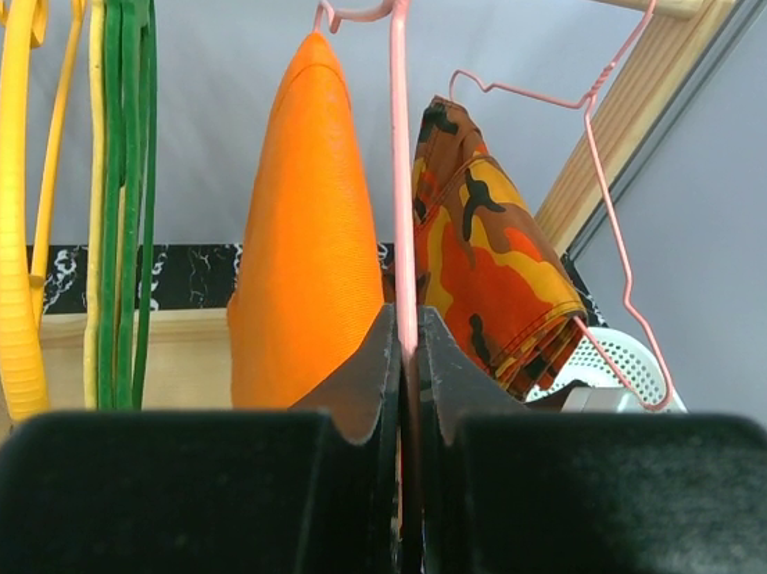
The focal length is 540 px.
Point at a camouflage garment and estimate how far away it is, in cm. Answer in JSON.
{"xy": [493, 275], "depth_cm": 49.0}
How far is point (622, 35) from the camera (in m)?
0.730
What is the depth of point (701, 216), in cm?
80.9
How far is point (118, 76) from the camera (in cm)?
28.0
